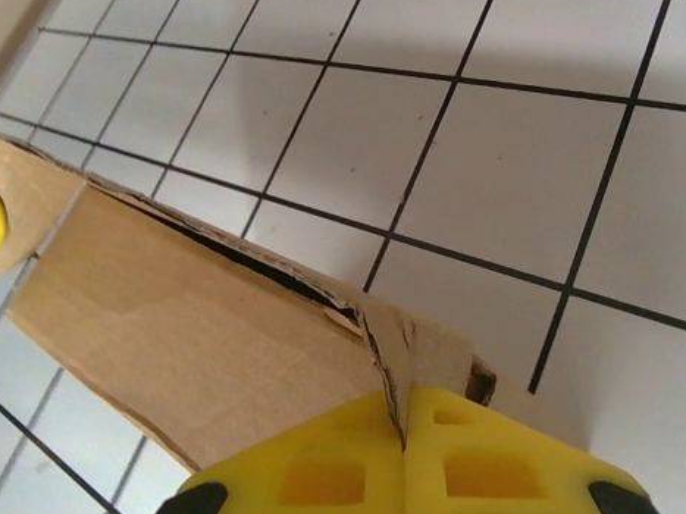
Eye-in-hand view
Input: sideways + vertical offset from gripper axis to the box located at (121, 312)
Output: You'd move 3.2 inches to the left and 1.2 inches down.
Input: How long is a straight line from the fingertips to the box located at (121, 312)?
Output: 4.3 inches in a straight line.
